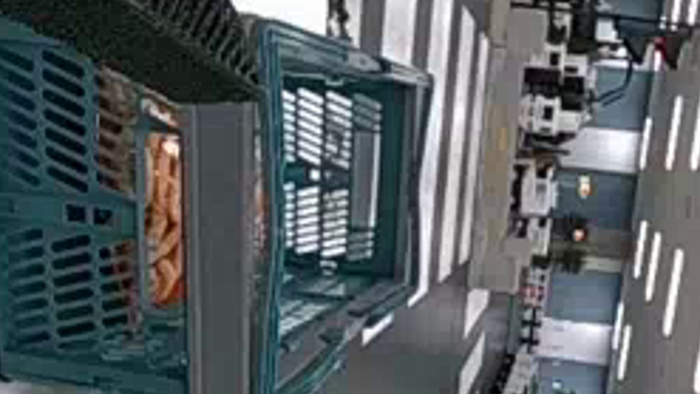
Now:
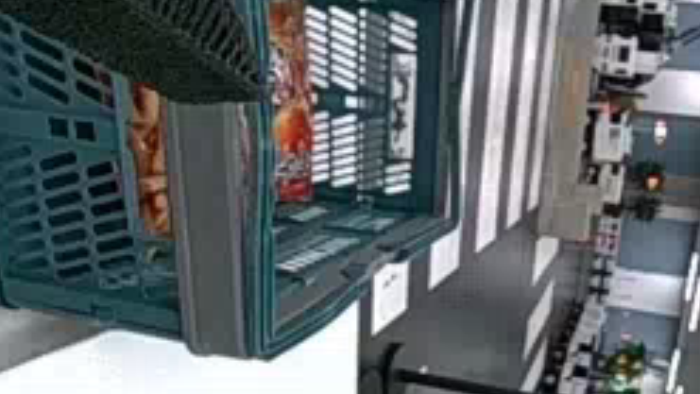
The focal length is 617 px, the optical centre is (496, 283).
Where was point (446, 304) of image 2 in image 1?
[379, 359]
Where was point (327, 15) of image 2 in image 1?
[295, 96]
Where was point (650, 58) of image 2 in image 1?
[572, 117]
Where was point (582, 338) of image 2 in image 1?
[514, 389]
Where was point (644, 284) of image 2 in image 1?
[573, 334]
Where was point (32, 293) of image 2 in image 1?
[30, 366]
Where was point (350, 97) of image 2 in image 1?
[314, 171]
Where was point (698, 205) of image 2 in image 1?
[622, 256]
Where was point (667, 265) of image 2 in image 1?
[594, 314]
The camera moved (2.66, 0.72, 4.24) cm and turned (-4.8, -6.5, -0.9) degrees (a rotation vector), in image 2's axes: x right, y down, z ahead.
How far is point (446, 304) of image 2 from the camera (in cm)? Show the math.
In image 1: (379, 359)
Lens distortion: small
Corrected for the turn = (379, 359) rotated by (4.8, 6.5, 0.9) degrees = (450, 305)
Disparity in x = 450 - 446 = 4 px, too small to triangulate
Depth: about 380.5 cm
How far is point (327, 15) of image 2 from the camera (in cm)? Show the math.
In image 1: (295, 96)
Lens distortion: small
Corrected for the turn = (295, 96) rotated by (4.8, 6.5, 0.9) degrees = (369, 42)
Disparity in x = 369 - 327 = 42 px
Pixels from centre = 369 - 496 = -127 px
Depth = (focal length * move right - pixels from centre * move ahead) / disparity = (617 * 2.66 - (-127) * 4.24) / 42 = (1641.22 - (-538.48)) / 42 = 2179.7 / 42 = 51.9 cm
